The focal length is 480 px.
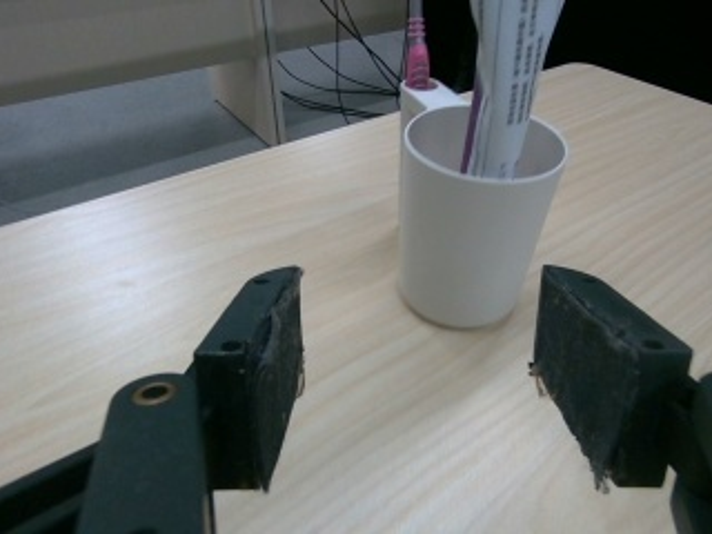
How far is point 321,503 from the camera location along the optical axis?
0.19 meters

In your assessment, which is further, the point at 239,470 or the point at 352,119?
the point at 352,119

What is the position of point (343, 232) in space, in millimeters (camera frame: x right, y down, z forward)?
(-8, -23, 327)

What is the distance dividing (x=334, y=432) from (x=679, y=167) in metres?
0.37

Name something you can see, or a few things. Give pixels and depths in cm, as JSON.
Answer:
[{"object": "cup", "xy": [481, 219], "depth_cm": 22.2}]

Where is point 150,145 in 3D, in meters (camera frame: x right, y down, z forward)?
(-0.737, -0.436, 1.762)

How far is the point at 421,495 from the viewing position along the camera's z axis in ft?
0.64

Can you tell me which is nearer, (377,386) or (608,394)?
(608,394)

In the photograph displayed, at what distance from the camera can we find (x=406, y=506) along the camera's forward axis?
192 mm

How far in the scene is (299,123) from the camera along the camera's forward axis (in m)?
1.80

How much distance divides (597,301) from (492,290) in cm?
16.6

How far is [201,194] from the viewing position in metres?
0.36

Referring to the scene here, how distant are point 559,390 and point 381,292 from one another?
19.2 cm

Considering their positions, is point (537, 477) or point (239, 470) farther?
point (537, 477)

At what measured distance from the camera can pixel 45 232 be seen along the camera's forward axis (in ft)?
1.08

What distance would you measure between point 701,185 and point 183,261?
1.295 feet

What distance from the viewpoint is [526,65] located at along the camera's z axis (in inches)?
6.86

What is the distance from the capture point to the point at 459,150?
0.27m
